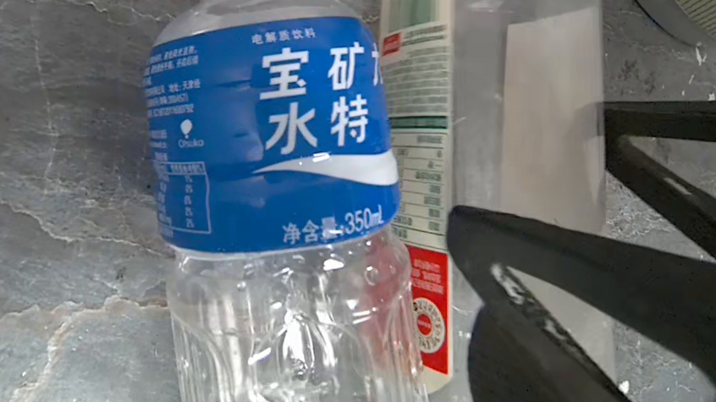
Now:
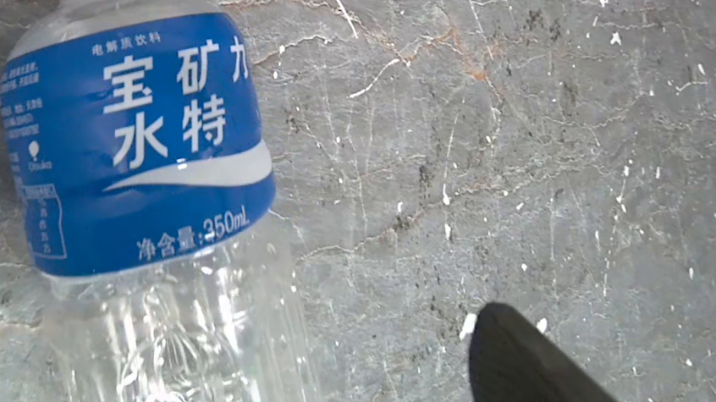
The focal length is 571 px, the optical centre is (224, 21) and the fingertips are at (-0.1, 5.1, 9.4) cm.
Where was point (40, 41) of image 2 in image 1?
[196, 28]
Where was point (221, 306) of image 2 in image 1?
[350, 301]
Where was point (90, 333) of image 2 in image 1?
[223, 310]
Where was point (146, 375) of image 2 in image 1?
[275, 358]
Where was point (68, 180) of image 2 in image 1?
[219, 159]
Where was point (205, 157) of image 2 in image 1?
[347, 153]
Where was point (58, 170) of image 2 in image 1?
[209, 149]
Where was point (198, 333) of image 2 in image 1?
[326, 326]
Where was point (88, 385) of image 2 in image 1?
[210, 362]
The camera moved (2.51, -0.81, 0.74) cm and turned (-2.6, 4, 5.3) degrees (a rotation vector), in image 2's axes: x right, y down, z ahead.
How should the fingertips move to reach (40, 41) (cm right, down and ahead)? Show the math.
Match in image 1: (196, 28)
Lens distortion: small
With the camera's turn undone = (196, 28) rotated by (2.6, -4, -5.3) degrees = (155, 6)
Disparity in x = 155 - 40 = 115 px
Pixels from centre = 155 - 224 = -69 px
Depth = (focal length * move right - pixels from centre * move ahead) / disparity = (571 * 2.51 - (-69) * 0.74) / 115 = (1433.21 - (-51.06)) / 115 = 1484.27 / 115 = 12.9 cm
Right of the camera = (x - centre x) * depth / focal length = (40 - 224) * 12.9 / 571 = -4.2 cm
Down from the camera = (y - centre y) * depth / focal length = (41 - 21) * 12.9 / 571 = 0.5 cm
From the fingertips = (right, down, depth) - fingertips = (-4.2, 0.5, 12.9) - (-0.1, 5.1, 9.4) = (-4.1, -4.6, 3.5) cm
Between the fingers? no
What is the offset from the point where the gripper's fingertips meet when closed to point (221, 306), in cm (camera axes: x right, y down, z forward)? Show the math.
Match in image 1: (350, 301)
Lens distortion: small
With the camera's turn undone = (350, 301) rotated by (2.6, -4, -5.3) degrees = (330, 255)
Disparity in x = 330 - 221 = 109 px
Pixels from centre = 330 - 224 = 106 px
Depth = (focal length * move right - pixels from centre * move ahead) / disparity = (571 * 2.51 - 106 * 0.74) / 109 = (1433.21 - 78.44) / 109 = 1354.77 / 109 = 12.4 cm
Right of the camera: about -0.1 cm
Down from the camera: about 5.8 cm
From the fingertips = (right, down, depth) - fingertips = (-0.1, 5.8, 12.4) - (-0.1, 5.1, 9.4) = (0.0, 0.7, 3.0) cm
Between the fingers? no
